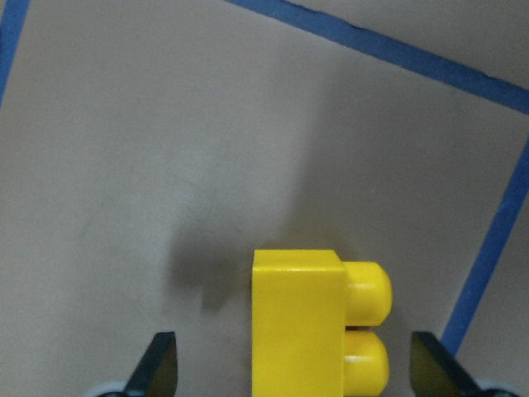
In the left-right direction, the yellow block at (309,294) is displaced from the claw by 0.4 centimetres to the right.
